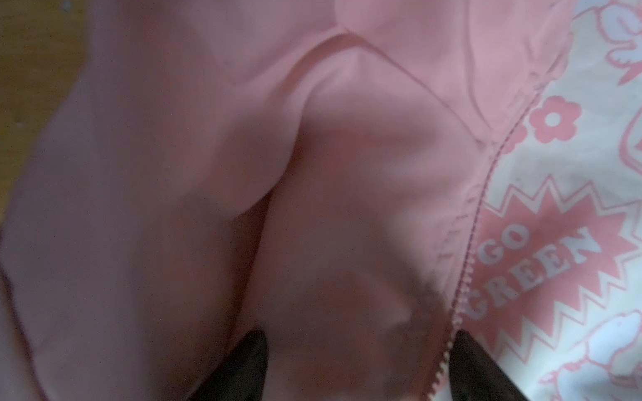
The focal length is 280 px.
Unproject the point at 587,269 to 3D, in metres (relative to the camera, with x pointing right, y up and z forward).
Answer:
(0.093, -0.023, 0.088)

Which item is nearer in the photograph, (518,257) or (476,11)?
(476,11)

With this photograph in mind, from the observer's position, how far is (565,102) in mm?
86

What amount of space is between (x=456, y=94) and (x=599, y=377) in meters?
0.105

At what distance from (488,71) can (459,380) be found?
86mm

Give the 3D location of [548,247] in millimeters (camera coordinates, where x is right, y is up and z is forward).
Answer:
(82, -16, 92)

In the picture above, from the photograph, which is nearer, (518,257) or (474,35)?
(474,35)

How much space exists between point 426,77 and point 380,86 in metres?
0.014

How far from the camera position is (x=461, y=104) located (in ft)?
0.269

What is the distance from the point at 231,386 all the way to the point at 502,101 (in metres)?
0.107

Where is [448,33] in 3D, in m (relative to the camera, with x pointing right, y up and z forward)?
(0.037, 0.045, 0.075)

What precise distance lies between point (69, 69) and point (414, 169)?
0.152 meters

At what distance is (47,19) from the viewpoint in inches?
5.23

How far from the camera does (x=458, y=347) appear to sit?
78 millimetres

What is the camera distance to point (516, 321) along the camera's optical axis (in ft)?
0.308

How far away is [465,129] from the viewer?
0.276ft

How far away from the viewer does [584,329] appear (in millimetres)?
88

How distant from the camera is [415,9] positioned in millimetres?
75

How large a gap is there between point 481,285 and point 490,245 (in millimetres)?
14

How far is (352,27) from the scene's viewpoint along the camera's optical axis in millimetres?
80
